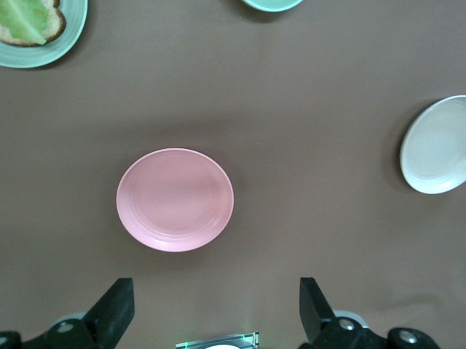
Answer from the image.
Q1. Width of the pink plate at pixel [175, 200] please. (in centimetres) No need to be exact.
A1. roughly 20cm

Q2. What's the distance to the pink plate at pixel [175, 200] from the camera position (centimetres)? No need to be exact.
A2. roughly 51cm

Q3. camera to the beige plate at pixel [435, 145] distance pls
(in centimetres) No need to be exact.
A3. roughly 56cm

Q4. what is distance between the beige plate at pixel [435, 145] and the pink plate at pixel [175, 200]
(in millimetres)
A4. roughly 522mm

